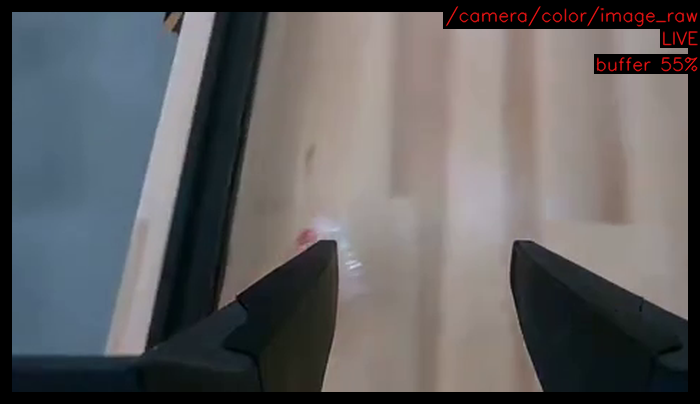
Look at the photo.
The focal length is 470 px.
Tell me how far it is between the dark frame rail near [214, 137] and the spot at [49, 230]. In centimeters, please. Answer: around 110.0cm
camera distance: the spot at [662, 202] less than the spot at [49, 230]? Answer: yes
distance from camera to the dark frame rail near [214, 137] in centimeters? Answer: around 21.8cm
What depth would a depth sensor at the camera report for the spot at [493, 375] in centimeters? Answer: around 19.5cm
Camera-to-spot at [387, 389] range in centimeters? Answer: around 19.6cm
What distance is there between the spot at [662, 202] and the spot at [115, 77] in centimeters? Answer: around 129.1cm
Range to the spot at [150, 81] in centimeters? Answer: around 120.5cm
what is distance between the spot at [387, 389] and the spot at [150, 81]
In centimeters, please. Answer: around 119.8cm
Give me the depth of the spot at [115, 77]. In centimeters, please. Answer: around 121.6cm
